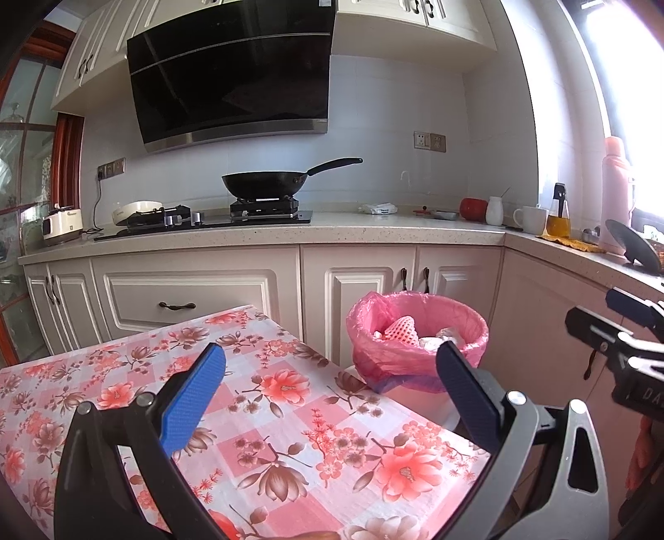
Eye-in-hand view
How much farther the point at <125, 262> is than the point at <260, 356> from the camera: 158 millimeters.
From where the picture was taken, the point at <415, 60> is about 922 millimeters away.
Depth-wise, of the point at <533, 309> and the point at <380, 367>, the nearer is the point at <380, 367>.
The camera sees the point at <260, 227> at a depth of 582 millimeters.
The distance between the lens and the point at <144, 236> is 569 millimeters.
